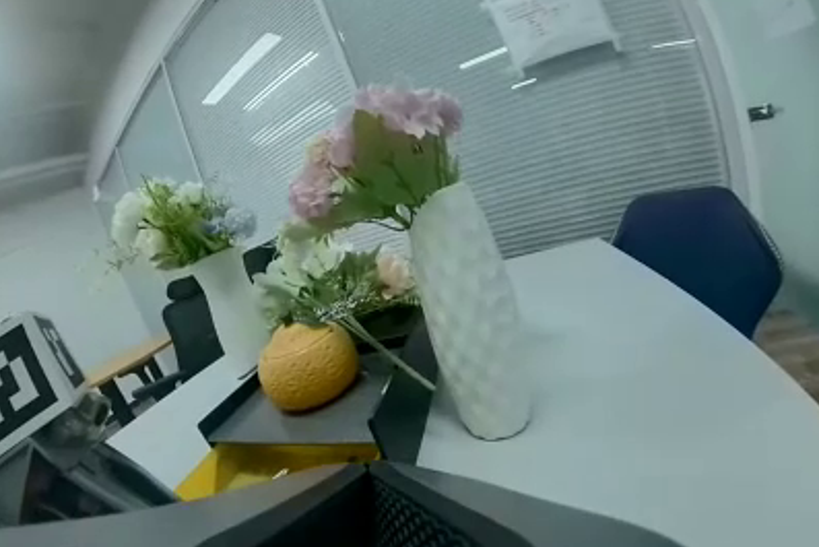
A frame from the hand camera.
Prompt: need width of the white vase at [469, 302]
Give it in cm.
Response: A gripper closing on the white vase at [469, 302] needs an opening of about 6.8 cm.

